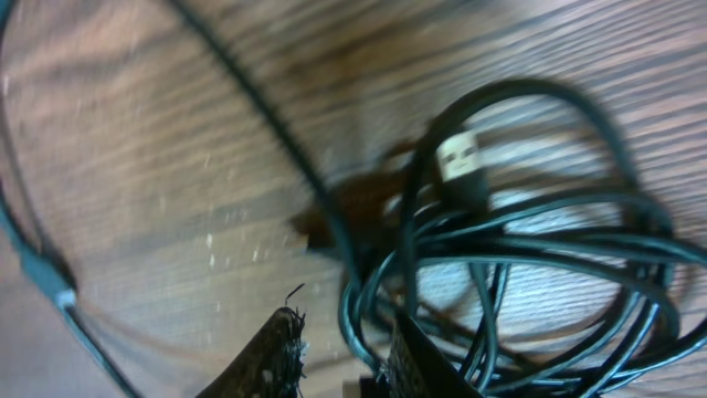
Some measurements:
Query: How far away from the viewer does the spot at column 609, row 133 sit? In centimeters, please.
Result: 11
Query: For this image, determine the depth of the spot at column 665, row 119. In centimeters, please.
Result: 10
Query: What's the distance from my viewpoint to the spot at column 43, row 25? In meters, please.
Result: 0.11
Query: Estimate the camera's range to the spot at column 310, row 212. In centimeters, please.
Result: 13
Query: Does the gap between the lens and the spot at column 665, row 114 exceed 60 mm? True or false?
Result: true
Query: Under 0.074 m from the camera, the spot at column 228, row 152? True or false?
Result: false
